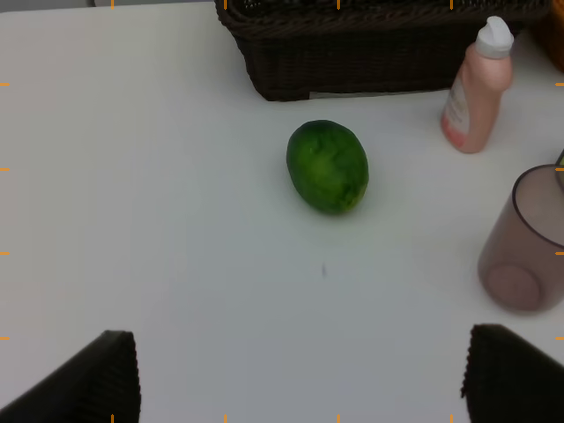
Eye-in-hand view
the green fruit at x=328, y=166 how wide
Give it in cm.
6.7 cm
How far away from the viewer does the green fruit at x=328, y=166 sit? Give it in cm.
42.1 cm
